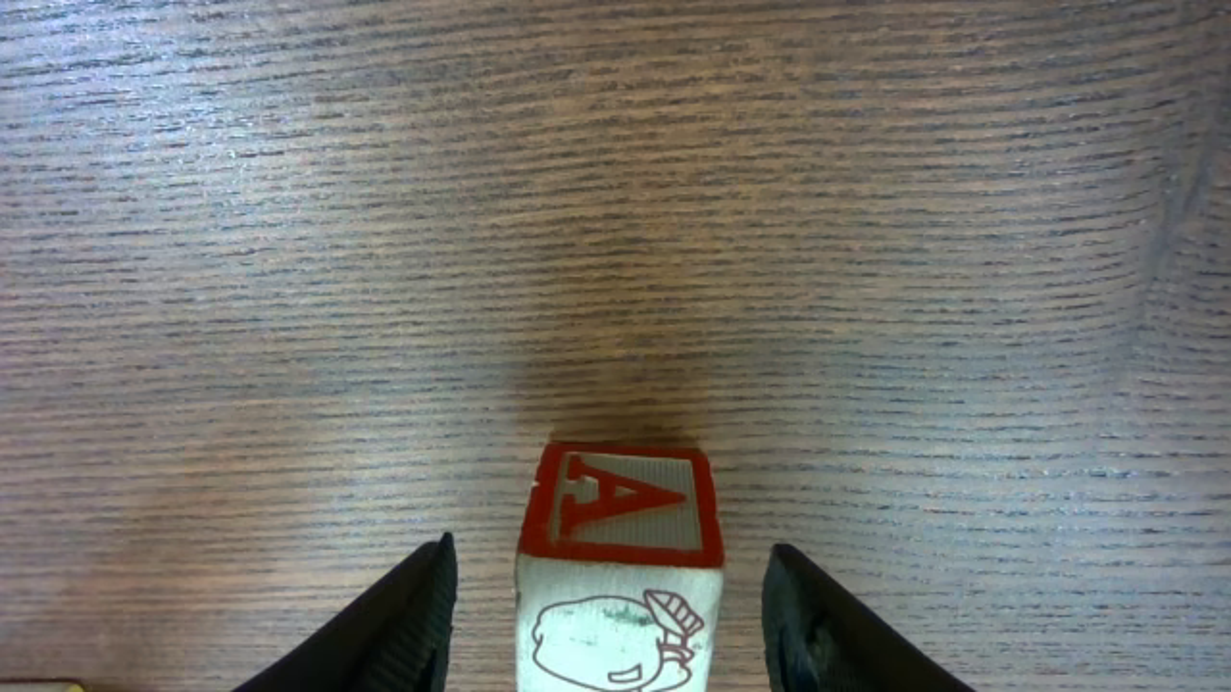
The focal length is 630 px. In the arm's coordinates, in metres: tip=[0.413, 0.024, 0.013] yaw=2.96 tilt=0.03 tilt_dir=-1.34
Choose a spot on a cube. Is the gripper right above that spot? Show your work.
Cube: pixel (622, 539)
Going straight down, the gripper lands at: (608, 573)
Offset right in the picture ≈ 0.002 m
Offset up in the picture ≈ 0.011 m
Picture right, in the arm's axes = (cos(yaw), sin(yaw)) = (cos(2.96), sin(2.96)) = (-0.984, 0.181)
Picture up, in the arm's axes = (-sin(yaw), cos(yaw)) = (-0.181, -0.984)
Move = offset right × picture right + offset up × picture up = 0.002 × (-0.984, 0.181) + 0.011 × (-0.181, -0.984) = (-0.004, -0.010) m
Goal = tip + move = (0.413, 0.024) + (-0.004, -0.010) = (0.409, 0.014) m
Distance to move = √((-0.004)² + (-0.010)²) = 0.011 m
Lined up (within 0.02 m)? 0.011 < 0.02, so yes
